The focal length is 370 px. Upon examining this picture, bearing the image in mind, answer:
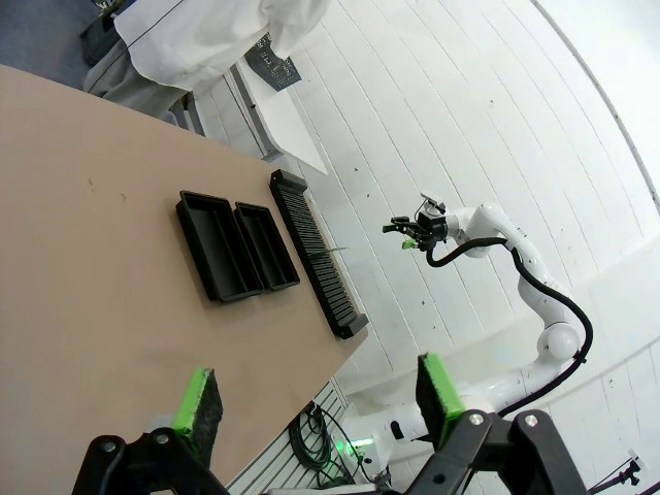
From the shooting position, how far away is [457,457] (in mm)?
80

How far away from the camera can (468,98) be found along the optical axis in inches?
78.05

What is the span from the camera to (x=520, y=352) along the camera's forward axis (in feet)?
6.002

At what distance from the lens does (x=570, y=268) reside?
175.6 centimetres

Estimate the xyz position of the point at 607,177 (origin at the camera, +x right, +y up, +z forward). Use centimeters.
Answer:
(160.9, 42.6, 169.3)

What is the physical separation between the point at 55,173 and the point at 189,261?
0.807 feet

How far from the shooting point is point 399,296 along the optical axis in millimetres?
2080

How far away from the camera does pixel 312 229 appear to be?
3.549ft

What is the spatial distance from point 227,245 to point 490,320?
1719 mm

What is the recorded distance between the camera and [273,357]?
2.089ft

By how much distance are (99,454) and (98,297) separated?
1.131 feet

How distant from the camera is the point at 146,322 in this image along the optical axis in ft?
1.365

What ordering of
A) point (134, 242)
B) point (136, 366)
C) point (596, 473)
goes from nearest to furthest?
point (136, 366)
point (134, 242)
point (596, 473)

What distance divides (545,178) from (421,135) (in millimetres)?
764

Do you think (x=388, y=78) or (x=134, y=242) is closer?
(x=134, y=242)

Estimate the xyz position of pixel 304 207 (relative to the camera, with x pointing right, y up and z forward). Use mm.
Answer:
(-70, 131, 1100)

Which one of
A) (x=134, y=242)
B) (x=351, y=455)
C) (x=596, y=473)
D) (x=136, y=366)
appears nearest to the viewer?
(x=136, y=366)

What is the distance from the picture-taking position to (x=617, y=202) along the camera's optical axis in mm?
1670

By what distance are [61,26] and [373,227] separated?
2.415m

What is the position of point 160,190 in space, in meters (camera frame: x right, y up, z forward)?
(-0.269, 0.099, 0.551)

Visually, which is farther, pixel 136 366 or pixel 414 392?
pixel 414 392

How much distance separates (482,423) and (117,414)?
36.2 centimetres

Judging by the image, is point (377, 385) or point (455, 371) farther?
point (377, 385)
